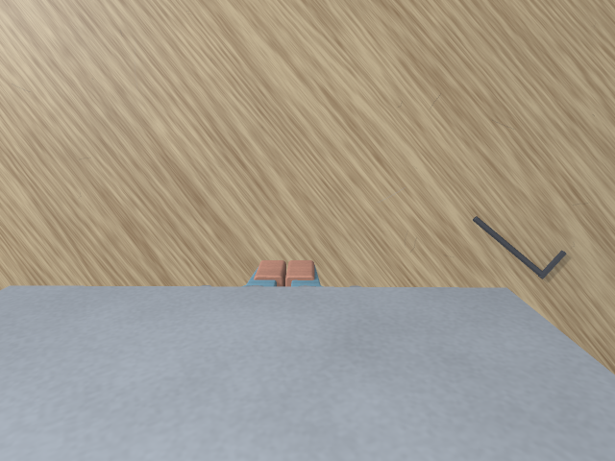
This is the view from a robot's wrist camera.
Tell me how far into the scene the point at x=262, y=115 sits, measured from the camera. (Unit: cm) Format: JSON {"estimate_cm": 20.6}
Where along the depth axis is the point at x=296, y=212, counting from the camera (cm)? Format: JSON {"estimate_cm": 20.6}
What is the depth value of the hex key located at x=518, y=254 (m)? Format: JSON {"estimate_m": 0.194}
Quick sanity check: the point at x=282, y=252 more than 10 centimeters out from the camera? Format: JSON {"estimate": true}
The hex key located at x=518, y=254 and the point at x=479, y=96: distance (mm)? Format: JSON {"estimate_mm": 83}
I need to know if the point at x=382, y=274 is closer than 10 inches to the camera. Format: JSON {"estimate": true}
